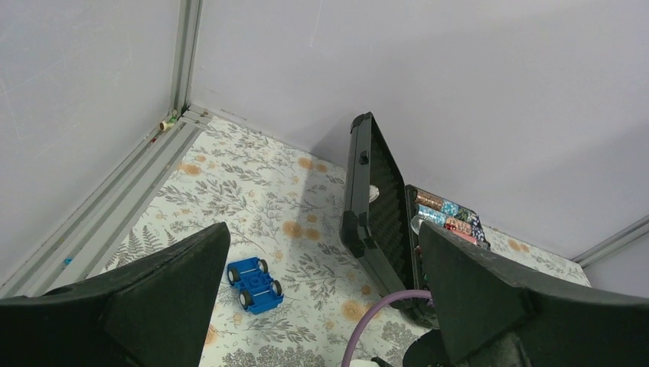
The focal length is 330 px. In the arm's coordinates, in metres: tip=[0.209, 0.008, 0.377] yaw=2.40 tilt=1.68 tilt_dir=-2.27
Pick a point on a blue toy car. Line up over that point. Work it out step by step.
Blue toy car: pixel (249, 278)
Where the gripper would land: below the image
Gap right in the image ≈ 0.018 m
Gap up in the image ≈ 0.170 m
Image right, in the arm's axes = (cos(yaw), sin(yaw)) = (cos(2.40), sin(2.40)) = (-0.737, 0.675)
Image up, in the arm's axes = (-sin(yaw), cos(yaw)) = (-0.675, -0.737)
Move = gap right × image right + gap up × image up = 0.018 × (-0.737, 0.675) + 0.170 × (-0.675, -0.737) = (-0.128, -0.113) m
Target = tip + move = (0.209, 0.008) + (-0.128, -0.113) = (0.081, -0.105) m
Length of the move = √((-0.128)² + (-0.113)²) = 0.171 m
Lined up to begin with (within 0.02 m)? 0.171 ≥ 0.02, so no
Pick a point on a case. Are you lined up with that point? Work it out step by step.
Case: pixel (368, 238)
Where the gripper would land: below the image
Gap right in the image ≈ 0.144 m
Gap up in the image ≈ 0.177 m
Image right, in the arm's axes = (cos(yaw), sin(yaw)) = (cos(2.40), sin(2.40)) = (-0.737, 0.675)
Image up, in the arm's axes = (-sin(yaw), cos(yaw)) = (-0.675, -0.737)
Move = gap right × image right + gap up × image up = 0.144 × (-0.737, 0.675) + 0.177 × (-0.675, -0.737) = (-0.226, -0.033) m
Target = tip + move = (0.209, 0.008) + (-0.226, -0.033) = (-0.017, -0.025) m
Length of the move = √((-0.226)² + (-0.033)²) = 0.228 m
Lined up (within 0.02 m)? 0.228 ≥ 0.02, so no
